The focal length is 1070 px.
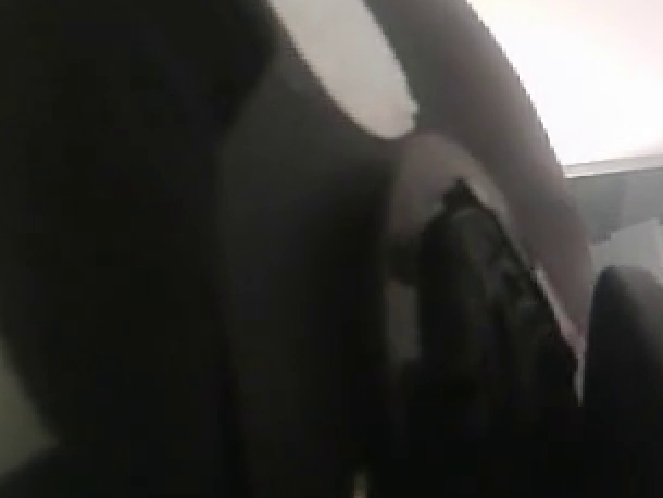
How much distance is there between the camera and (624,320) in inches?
4.06

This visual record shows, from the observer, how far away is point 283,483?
0.081m

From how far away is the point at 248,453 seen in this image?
0.262 ft

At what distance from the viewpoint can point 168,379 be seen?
0.256ft

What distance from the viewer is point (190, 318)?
7.9cm

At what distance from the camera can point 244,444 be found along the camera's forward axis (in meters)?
0.080

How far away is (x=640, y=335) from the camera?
99mm
